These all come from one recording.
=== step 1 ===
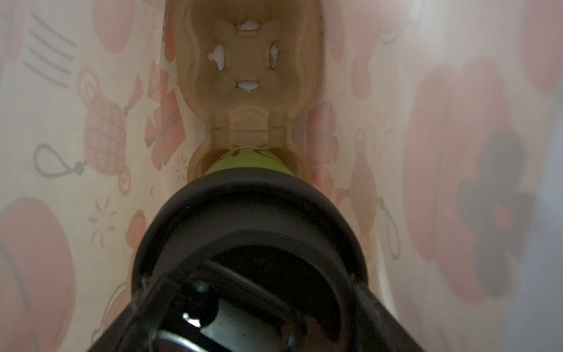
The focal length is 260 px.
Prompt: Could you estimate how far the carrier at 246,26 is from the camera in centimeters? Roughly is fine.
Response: Roughly 17 centimetres from the viewpoint.

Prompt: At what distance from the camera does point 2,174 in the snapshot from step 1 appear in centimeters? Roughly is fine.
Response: That's 7 centimetres.

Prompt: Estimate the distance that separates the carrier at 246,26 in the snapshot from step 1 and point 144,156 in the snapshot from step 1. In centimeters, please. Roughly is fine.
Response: Around 11 centimetres, point to point.

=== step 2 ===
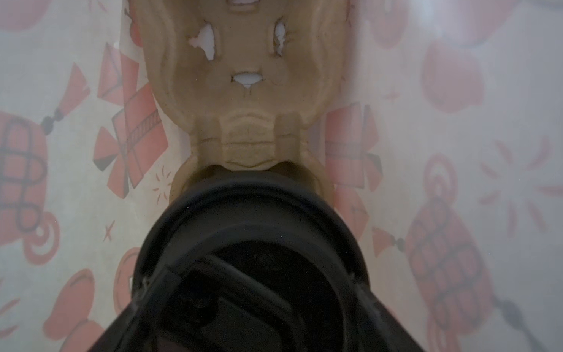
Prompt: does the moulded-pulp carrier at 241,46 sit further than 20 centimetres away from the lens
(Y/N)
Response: N.

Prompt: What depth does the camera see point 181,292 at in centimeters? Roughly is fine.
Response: Around 7 centimetres.

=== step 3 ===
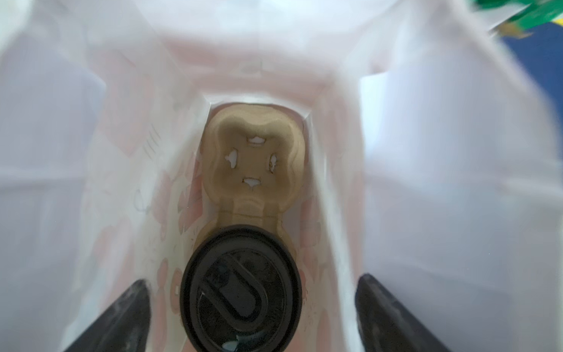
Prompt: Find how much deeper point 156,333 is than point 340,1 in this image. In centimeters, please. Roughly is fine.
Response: Around 10 centimetres, I think.

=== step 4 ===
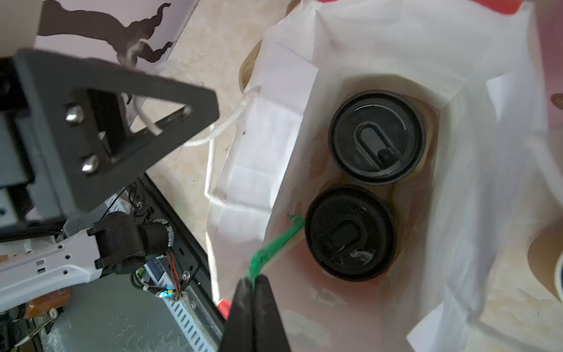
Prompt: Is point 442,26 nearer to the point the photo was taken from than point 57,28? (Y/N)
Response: Y.

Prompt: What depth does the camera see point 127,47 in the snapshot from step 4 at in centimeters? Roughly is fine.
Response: The camera is 51 centimetres from point 127,47 in the snapshot from step 4.

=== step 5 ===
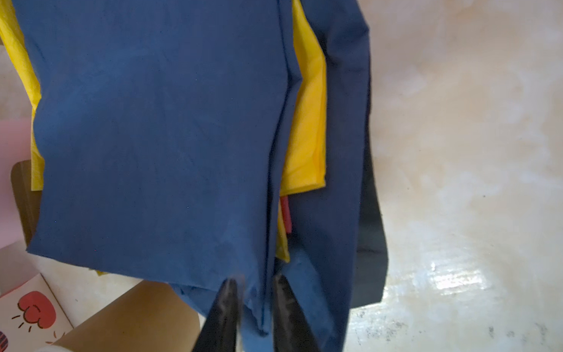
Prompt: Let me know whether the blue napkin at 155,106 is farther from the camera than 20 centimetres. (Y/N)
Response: N.

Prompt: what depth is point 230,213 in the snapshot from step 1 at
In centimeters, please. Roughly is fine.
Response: It's roughly 8 centimetres from the lens.

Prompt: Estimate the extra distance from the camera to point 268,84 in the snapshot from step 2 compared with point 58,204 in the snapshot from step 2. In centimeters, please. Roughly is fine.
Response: About 4 centimetres.

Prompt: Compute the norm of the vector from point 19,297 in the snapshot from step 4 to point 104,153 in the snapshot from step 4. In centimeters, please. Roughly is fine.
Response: I get 34 centimetres.

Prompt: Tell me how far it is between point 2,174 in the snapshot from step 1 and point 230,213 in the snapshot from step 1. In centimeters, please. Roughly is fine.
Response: About 7 centimetres apart.

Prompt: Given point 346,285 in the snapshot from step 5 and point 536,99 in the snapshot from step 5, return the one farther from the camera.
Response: Point 536,99 in the snapshot from step 5 is the farther one.

